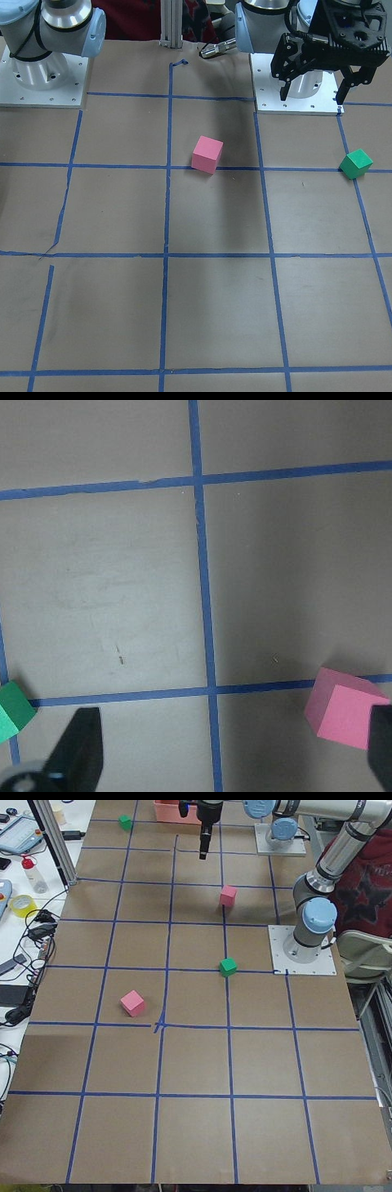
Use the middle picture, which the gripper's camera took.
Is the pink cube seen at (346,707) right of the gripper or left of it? right
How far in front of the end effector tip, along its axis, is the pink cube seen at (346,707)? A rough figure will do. 28 cm
